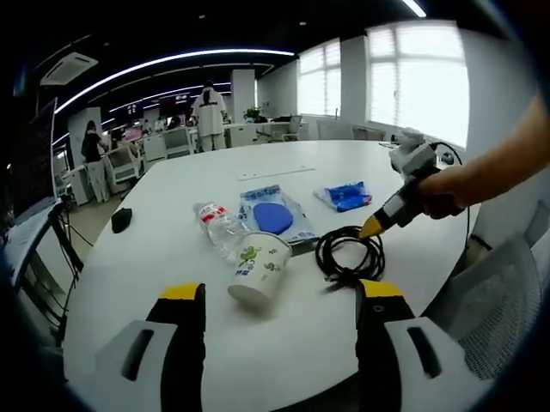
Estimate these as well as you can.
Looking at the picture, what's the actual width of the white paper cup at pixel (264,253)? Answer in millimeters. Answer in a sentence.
From the image, the width of the white paper cup at pixel (264,253) is estimated at 57 mm.
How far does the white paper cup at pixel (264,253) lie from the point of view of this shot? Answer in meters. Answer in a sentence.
The camera sees the white paper cup at pixel (264,253) at a depth of 0.210 m.
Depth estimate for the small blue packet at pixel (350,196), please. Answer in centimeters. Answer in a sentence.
From where the picture was taken, the small blue packet at pixel (350,196) is about 44.5 cm away.
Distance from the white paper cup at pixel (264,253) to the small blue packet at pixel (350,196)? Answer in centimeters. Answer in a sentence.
The distance separating the small blue packet at pixel (350,196) and the white paper cup at pixel (264,253) is roughly 31.8 cm.
